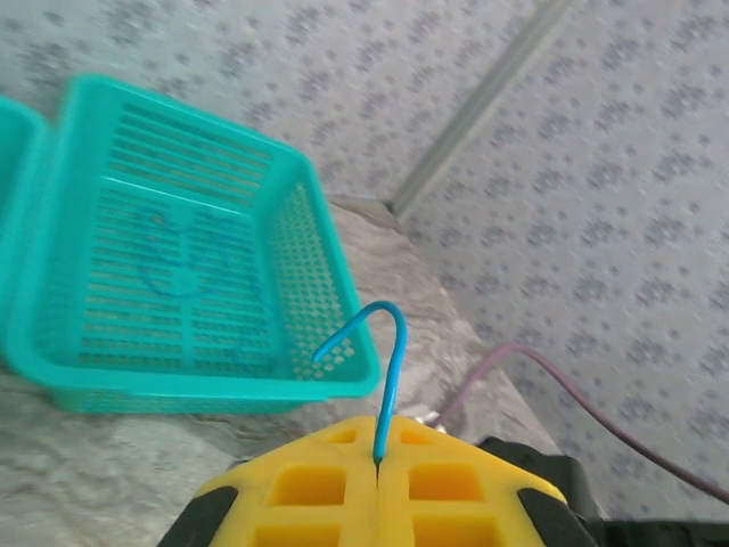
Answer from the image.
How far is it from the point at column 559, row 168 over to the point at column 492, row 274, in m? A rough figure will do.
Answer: 0.21 metres
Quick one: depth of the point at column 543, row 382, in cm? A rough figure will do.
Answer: 73 centimetres
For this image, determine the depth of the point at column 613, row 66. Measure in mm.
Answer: 648 millimetres
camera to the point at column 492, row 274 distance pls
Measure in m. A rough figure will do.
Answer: 0.79 metres
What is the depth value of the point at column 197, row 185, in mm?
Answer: 543 millimetres
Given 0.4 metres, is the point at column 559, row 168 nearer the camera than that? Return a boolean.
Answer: false
